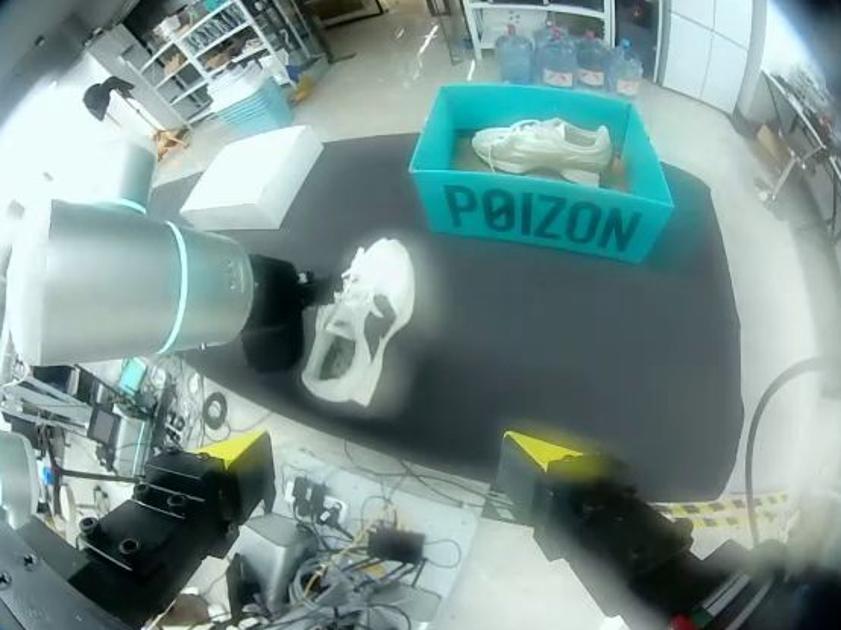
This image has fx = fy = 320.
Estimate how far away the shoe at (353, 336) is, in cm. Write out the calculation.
Actual size ≈ 27.8 cm
Endpoints: (324, 398), (398, 243)
Apparent size = √((398 - 324)² + (398 - 243)²) = 172 px
Distance = focal length × actual size / apparent size = 320 × 27.8 / 172 = 51.7 cm
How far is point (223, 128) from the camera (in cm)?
306.1
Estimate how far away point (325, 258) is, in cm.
63.8
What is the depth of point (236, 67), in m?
1.805
